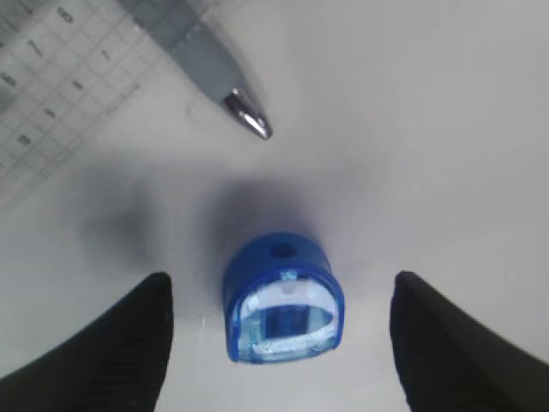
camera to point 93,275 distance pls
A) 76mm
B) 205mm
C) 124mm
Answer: C
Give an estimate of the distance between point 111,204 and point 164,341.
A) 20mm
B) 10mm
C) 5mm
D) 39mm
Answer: D
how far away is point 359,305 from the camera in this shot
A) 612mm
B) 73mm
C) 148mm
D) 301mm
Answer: C
